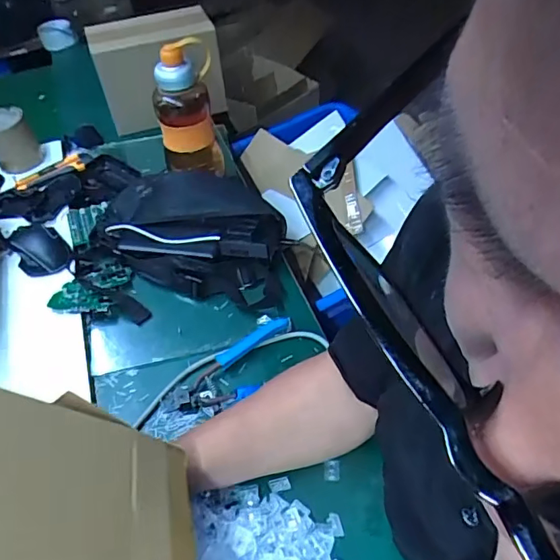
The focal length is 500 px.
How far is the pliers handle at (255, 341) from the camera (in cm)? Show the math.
Opposite edges: (216, 362), (290, 319)
Real size ≈ 10.9 cm
Apparent size = √((290 - 216)² + (362 - 319)²) = 86 px
Depth = focal length · real size / apparent size = 500 · 10.9 / 86 = 63.4 cm
